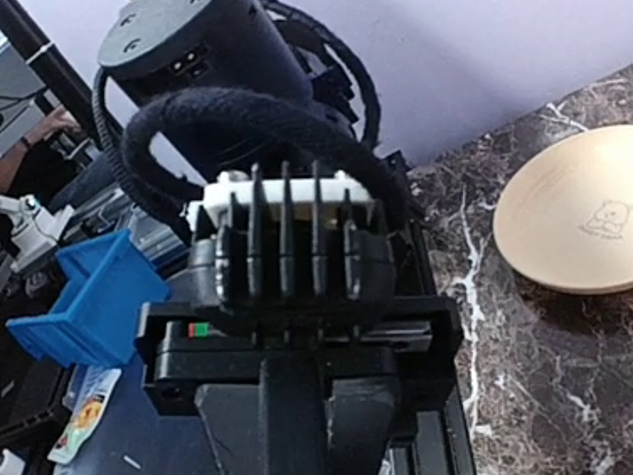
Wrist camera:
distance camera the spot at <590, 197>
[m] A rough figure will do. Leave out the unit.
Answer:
0.48
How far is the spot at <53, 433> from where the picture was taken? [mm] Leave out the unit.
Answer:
674
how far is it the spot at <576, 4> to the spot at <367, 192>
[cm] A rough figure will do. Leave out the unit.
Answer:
66
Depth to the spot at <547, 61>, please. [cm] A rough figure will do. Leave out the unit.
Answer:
65
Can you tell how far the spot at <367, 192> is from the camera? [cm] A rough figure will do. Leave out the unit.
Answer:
10
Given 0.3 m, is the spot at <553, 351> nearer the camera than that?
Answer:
no
